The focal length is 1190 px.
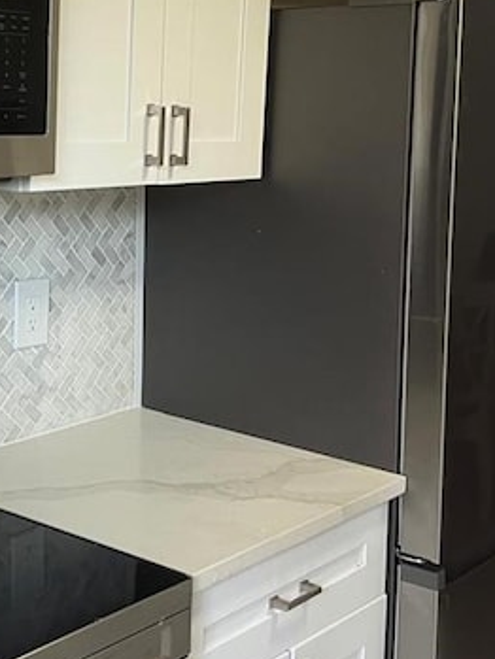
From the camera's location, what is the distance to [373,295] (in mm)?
2146

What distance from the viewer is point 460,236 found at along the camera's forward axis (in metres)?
2.08

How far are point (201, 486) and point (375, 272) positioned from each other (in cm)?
49

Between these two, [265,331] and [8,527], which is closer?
[8,527]

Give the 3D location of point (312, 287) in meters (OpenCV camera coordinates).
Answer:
(0.12, -0.08, 2.23)

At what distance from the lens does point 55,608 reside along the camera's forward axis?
1598mm

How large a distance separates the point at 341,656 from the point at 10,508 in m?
0.64

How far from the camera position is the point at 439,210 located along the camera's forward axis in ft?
6.76

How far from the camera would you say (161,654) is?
1685 millimetres

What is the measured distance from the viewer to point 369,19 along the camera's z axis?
2.09 m

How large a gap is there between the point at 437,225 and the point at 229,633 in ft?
2.51

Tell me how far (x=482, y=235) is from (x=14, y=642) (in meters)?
1.11

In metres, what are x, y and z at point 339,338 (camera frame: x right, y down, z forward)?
(0.17, 0.02, 2.21)

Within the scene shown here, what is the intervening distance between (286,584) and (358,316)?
50cm

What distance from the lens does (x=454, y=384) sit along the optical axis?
212 cm

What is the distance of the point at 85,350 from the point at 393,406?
0.64 meters

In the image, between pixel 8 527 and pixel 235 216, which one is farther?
pixel 235 216

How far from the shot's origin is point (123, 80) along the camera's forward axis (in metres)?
1.92

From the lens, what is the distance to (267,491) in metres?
2.09

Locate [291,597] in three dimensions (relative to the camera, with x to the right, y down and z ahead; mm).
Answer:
(69, 434, 1972)
